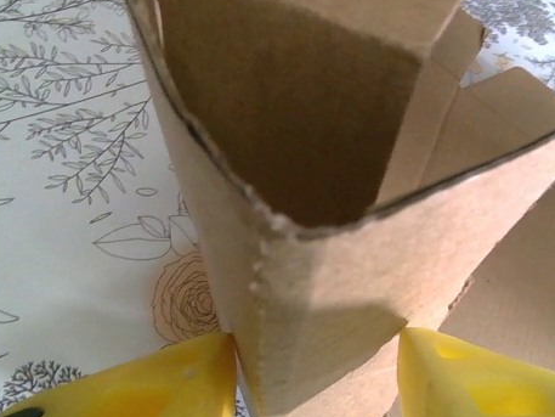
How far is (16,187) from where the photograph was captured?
0.551 feet

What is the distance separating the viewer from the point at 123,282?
0.17 m

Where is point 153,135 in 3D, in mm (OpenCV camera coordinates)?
(-50, -29, 193)

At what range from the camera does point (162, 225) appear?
0.590ft

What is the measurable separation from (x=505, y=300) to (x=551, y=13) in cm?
25.4

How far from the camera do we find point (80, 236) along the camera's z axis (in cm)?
16.9

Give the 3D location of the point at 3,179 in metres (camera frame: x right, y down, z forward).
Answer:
(-0.094, -0.010, 0.168)

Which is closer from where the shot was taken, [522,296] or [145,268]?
[145,268]

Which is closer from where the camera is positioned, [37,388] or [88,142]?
[37,388]

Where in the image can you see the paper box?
(305,131)

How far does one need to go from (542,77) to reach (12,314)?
0.32m

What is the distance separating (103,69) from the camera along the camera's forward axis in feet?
0.65

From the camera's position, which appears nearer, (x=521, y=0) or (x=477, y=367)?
(x=477, y=367)

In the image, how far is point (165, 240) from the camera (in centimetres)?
17.8

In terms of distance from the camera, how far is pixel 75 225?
6.69 inches

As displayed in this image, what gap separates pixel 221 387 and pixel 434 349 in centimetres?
3.8

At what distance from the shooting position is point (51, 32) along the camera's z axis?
0.640 feet

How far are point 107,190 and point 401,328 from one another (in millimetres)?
128
